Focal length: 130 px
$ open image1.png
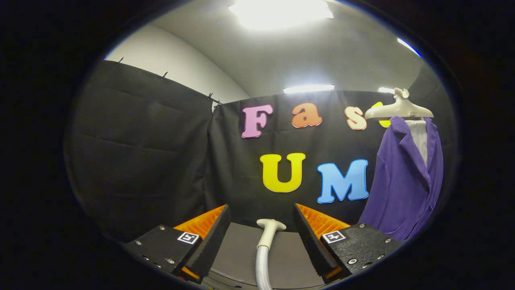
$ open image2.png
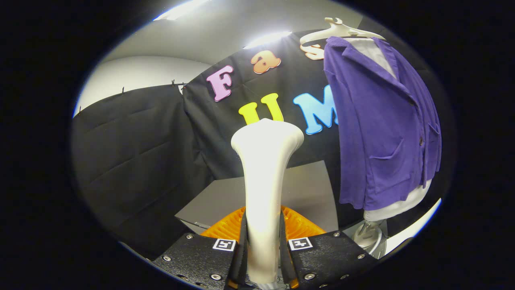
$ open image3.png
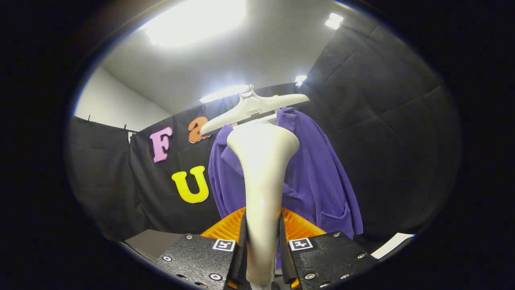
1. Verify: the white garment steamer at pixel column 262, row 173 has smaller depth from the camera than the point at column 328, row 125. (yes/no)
yes
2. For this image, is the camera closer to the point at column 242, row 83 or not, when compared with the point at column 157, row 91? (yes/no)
no
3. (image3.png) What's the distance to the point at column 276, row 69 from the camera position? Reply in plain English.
That's 218.3 cm.
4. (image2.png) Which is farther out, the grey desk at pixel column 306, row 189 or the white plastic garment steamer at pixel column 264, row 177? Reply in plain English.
Farther: the grey desk
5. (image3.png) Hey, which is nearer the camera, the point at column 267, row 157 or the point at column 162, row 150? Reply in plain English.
The point at column 267, row 157, it seems.
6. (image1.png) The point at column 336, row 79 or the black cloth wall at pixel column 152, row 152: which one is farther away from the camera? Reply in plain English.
It would be the point at column 336, row 79.
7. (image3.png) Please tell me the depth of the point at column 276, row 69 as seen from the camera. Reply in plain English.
Estimated at 216.3 cm.
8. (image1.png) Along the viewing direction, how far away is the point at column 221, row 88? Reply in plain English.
It's roughly 186.0 cm from the lens.
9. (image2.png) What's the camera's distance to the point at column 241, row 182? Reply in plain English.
50.0 cm.
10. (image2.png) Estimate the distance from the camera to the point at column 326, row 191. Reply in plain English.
26.6 cm from the camera.
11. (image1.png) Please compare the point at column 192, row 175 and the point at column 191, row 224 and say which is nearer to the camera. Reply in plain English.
The point at column 191, row 224.
